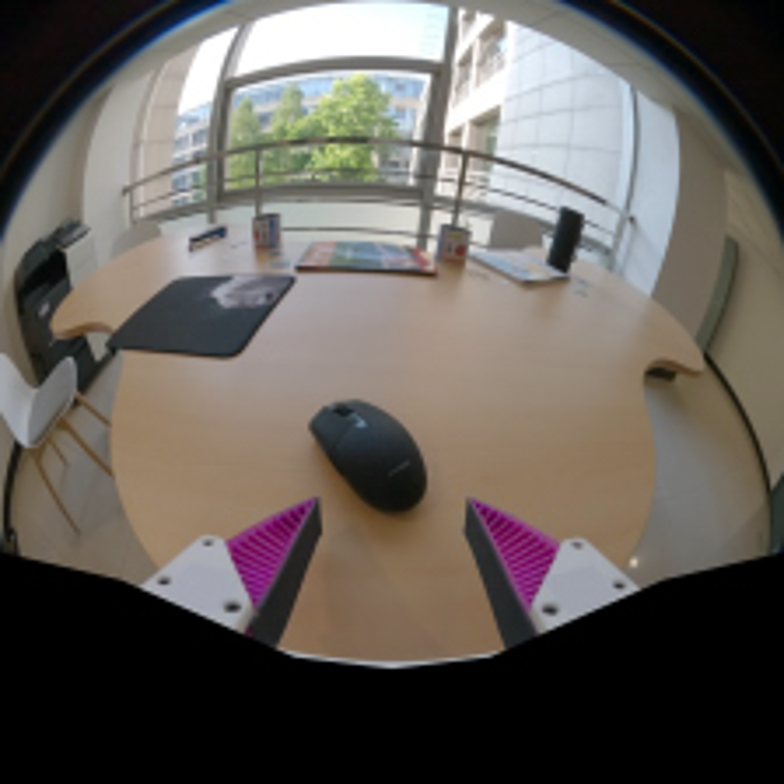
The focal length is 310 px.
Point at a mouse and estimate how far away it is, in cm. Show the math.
Location: (369, 446)
Endpoints: (343, 477), (402, 428)
Apparent size = sqrt((402 - 343)**2 + (477 - 428)**2) = 77 px
Actual size ~ 5.6 cm
Depth = focal length * actual size / apparent size = 310 * 5.6 / 77 = 22.5 cm
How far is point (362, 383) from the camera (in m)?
0.31
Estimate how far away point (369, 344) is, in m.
0.36
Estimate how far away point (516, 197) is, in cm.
159.6
